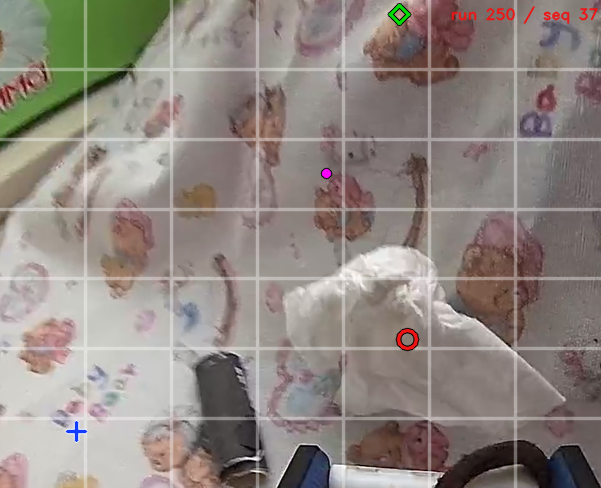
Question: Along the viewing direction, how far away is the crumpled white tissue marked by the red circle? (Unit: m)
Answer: 0.125

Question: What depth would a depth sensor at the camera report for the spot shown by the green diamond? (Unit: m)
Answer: 0.138

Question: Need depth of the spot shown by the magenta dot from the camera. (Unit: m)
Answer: 0.166

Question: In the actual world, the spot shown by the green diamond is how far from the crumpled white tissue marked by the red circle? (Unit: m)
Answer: 0.093

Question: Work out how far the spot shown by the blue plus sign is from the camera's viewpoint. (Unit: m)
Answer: 0.177

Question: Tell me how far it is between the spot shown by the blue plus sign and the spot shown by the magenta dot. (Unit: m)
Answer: 0.134

